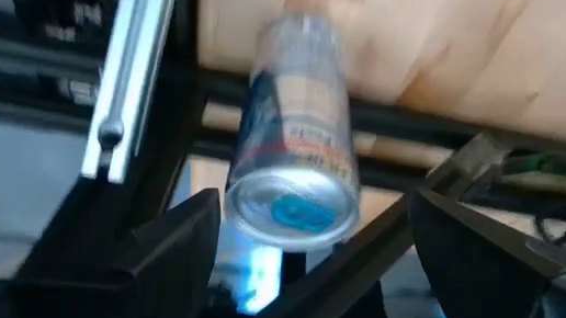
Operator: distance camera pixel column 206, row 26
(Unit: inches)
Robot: 9 inches
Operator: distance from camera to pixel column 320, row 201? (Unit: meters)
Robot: 0.14 meters
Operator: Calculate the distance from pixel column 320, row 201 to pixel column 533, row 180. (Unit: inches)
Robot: 9 inches
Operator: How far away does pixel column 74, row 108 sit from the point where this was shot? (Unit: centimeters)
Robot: 27 centimeters
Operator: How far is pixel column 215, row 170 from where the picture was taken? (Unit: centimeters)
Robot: 32 centimeters
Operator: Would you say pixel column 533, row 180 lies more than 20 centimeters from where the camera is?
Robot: Yes
